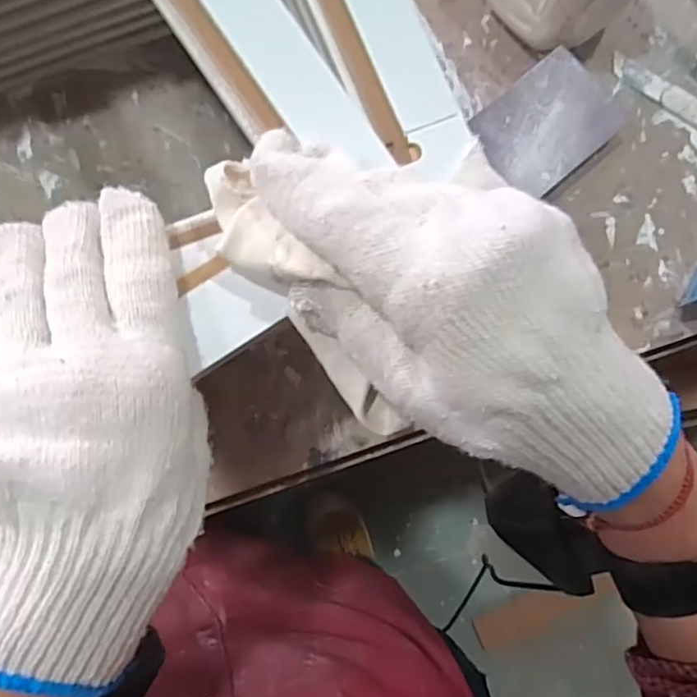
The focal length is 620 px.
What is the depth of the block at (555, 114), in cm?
42.6
